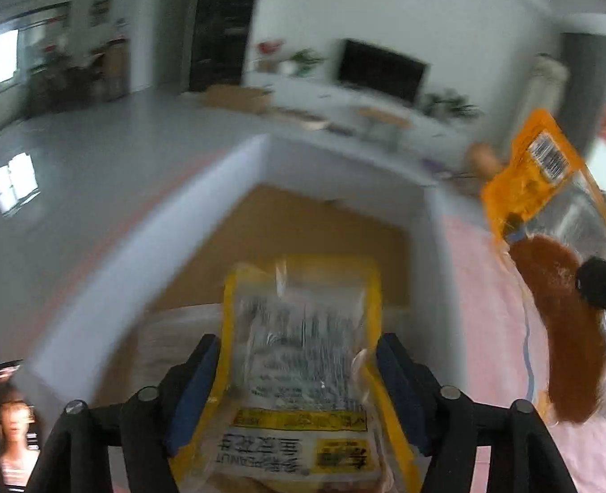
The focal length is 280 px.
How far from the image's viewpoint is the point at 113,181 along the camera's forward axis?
1458 millimetres

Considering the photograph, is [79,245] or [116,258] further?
[79,245]

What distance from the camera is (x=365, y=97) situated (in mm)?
2556

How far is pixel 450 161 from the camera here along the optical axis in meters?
2.598

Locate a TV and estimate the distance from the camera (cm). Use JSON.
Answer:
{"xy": [380, 71], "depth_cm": 242.0}

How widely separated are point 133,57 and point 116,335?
3061 millimetres

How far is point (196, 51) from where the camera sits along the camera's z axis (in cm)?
223.3

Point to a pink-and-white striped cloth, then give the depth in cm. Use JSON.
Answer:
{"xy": [482, 300], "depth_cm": 39.3}

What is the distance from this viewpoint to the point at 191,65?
2332 mm

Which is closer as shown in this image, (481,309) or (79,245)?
(481,309)

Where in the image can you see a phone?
[16, 425]

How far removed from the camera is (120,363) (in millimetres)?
216

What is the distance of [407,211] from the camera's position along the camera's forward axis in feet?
1.528

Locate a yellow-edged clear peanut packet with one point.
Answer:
(300, 362)

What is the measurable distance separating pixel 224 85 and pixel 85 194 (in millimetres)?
1906

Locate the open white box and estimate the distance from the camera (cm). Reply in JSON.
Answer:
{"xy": [187, 210], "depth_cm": 32.6}

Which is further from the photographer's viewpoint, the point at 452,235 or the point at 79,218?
the point at 79,218

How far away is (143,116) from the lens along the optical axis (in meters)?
2.227

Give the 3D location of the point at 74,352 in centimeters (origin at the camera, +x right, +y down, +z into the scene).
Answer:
(-21.5, 9.5, 17.8)

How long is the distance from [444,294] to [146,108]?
3.215 metres

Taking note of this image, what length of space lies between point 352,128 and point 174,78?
208.8cm

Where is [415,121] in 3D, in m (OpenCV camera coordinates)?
(1.178, -1.327, 2.529)
